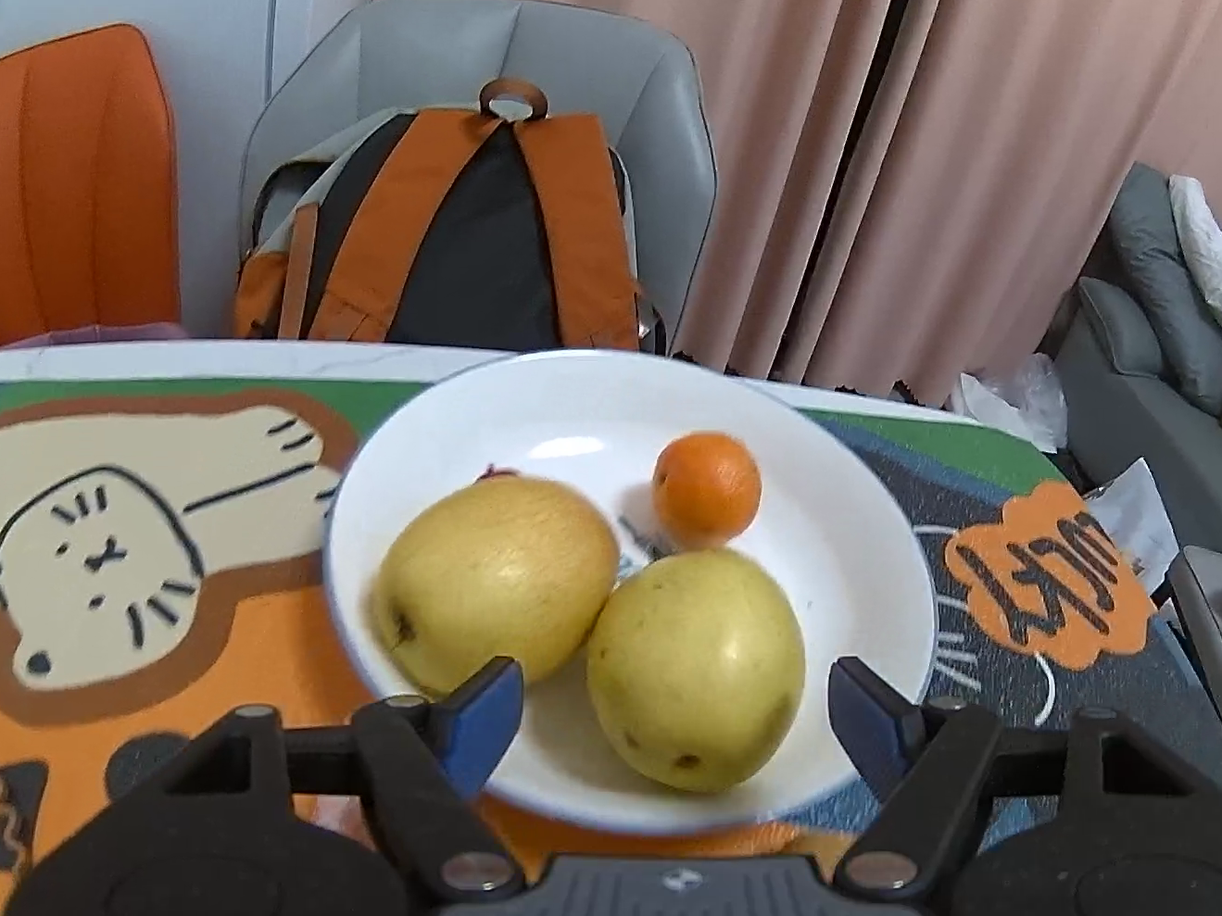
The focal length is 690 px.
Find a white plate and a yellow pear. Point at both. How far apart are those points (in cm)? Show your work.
White plate: at (585, 420), depth: about 28.8 cm
Yellow pear: at (509, 567), depth: about 17.1 cm
Offset across the image: about 5.1 cm
Depth offset = 28.8 - 17.1 = 11.7 cm
Straight-line distance = sqrt(offset across the image^2 + depth offset^2) = sqrt(5.1^2 + 11.7^2) = 12.8 cm
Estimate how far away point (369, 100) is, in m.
0.550
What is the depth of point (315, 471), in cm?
26.2
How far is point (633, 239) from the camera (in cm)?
58.8
